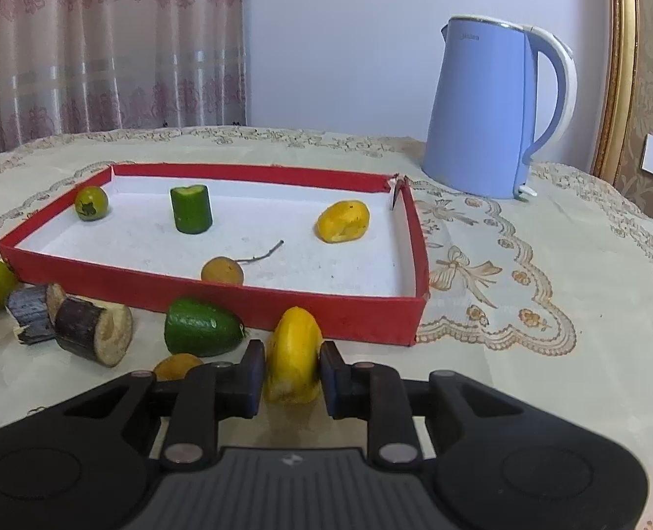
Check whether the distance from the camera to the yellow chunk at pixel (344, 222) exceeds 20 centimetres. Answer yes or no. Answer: yes
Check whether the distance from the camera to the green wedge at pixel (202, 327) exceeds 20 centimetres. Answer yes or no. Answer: no
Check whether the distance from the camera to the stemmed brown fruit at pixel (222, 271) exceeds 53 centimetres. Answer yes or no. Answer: no
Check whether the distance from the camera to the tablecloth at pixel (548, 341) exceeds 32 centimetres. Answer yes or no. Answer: no
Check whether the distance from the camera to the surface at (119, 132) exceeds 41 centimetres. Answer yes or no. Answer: yes
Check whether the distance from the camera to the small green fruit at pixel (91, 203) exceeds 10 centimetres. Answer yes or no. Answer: yes
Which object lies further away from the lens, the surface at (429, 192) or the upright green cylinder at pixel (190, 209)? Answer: My answer is the surface at (429, 192).
